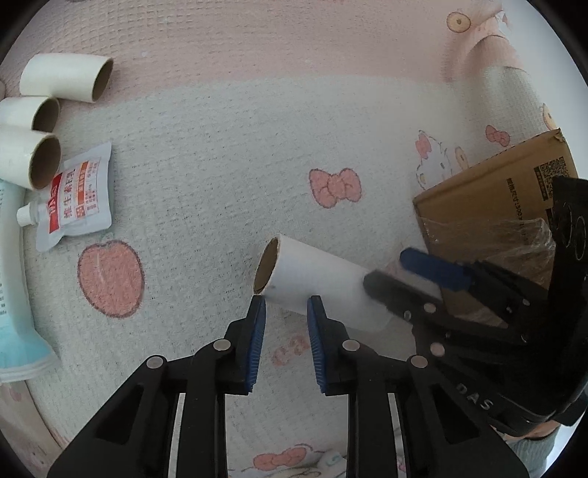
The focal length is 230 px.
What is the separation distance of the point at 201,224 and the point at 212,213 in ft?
0.037

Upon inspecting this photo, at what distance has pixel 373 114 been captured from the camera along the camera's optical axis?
23.5 centimetres

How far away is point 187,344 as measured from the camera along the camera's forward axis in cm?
13.3

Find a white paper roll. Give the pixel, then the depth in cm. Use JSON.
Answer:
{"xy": [316, 285], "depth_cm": 12.9}

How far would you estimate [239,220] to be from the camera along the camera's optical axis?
0.160m

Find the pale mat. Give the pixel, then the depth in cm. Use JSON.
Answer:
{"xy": [221, 177], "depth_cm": 15.9}

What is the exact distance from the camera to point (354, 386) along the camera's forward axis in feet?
0.200

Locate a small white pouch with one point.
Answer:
(75, 196)

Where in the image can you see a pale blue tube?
(14, 294)

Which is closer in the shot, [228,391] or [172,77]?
[228,391]

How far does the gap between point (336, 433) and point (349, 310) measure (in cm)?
14.0

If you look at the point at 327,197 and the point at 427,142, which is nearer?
the point at 327,197

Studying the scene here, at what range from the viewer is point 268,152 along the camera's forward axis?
17.6cm

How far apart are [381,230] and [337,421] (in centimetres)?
18.9

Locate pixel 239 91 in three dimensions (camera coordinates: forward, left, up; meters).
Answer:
(0.175, 0.049, 0.146)

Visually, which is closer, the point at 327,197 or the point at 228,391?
the point at 228,391

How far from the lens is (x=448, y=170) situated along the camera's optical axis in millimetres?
286

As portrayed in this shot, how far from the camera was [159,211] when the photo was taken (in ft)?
0.458

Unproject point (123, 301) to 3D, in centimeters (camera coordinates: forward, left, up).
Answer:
(12.1, 11.5, -3.8)

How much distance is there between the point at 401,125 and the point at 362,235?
0.189 m

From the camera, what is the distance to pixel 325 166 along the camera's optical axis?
194mm
